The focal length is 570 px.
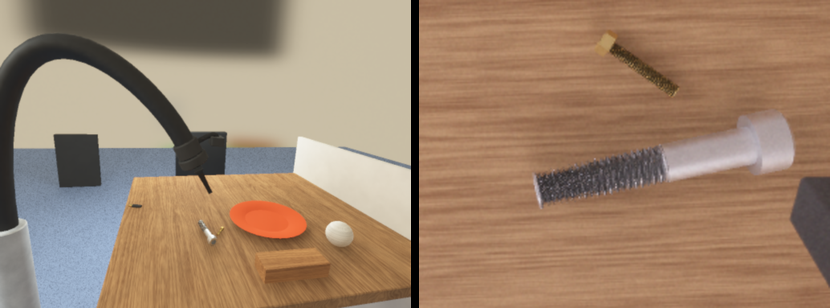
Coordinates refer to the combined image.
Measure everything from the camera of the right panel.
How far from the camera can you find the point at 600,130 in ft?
0.80

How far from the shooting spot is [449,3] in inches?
8.96

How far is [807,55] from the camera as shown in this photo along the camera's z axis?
0.830 feet

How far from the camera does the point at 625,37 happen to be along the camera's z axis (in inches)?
9.46

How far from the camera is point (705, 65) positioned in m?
0.25

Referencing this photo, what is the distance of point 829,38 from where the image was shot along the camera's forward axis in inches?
10.00

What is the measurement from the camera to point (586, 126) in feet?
0.79
